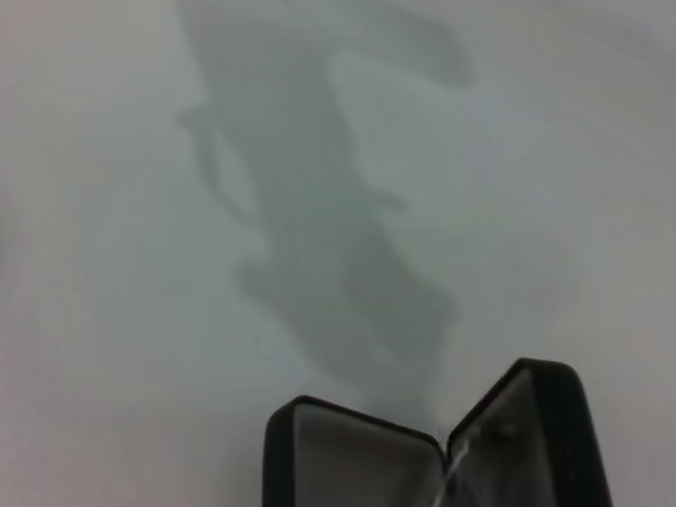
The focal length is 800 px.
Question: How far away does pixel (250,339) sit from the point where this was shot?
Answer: 35.1 cm

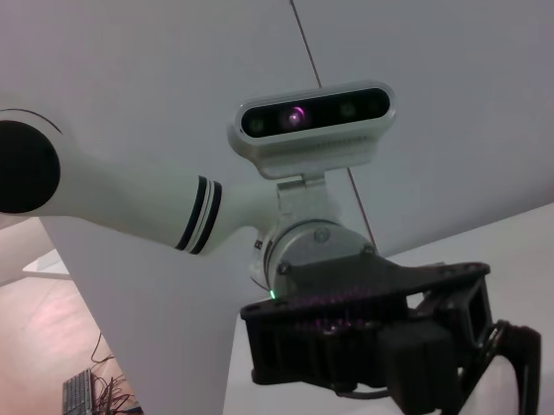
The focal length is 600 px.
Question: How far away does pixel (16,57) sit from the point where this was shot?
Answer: 67.6 cm

